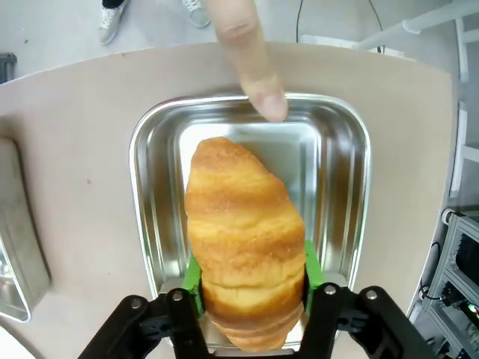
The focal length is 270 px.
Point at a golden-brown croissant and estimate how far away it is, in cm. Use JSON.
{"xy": [246, 239], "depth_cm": 10.9}
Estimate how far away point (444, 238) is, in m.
1.15
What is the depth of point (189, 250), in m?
0.20
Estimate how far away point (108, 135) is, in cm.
18.3
